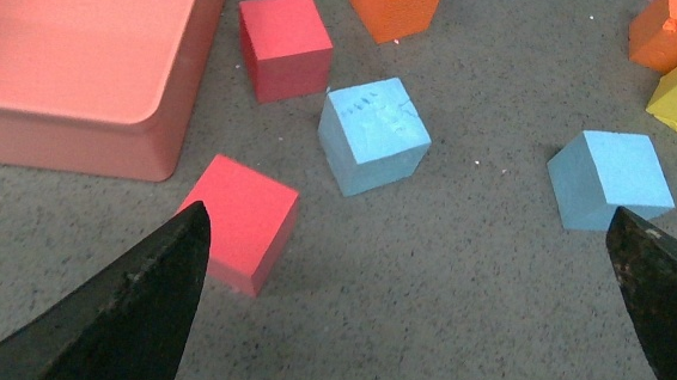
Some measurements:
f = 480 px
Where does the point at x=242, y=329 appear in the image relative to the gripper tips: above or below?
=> below
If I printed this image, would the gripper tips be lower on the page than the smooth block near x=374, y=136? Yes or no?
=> yes
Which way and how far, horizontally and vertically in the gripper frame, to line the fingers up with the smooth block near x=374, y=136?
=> left: 0.001 m, down: 0.101 m
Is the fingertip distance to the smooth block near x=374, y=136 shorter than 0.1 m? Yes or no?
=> no
